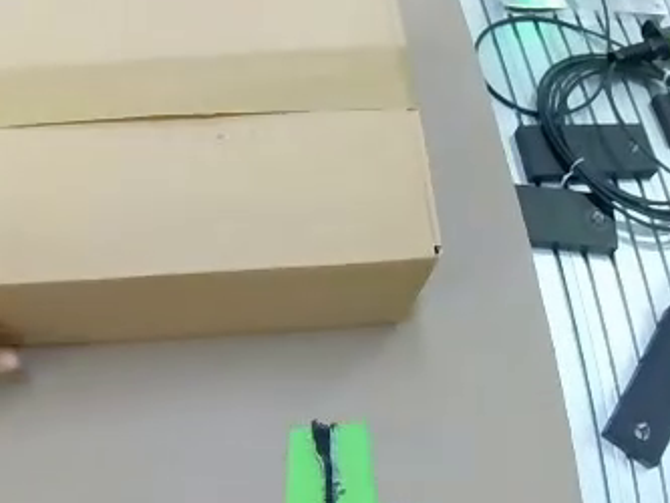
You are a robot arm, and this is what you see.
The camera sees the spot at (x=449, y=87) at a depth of 56.5 cm.
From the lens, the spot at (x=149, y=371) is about 44.3 cm away.
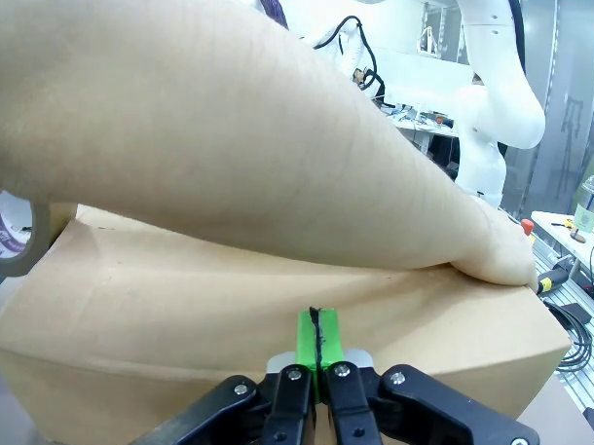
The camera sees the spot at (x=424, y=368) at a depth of 15.3 cm.
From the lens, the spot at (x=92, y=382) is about 13.3 cm away.
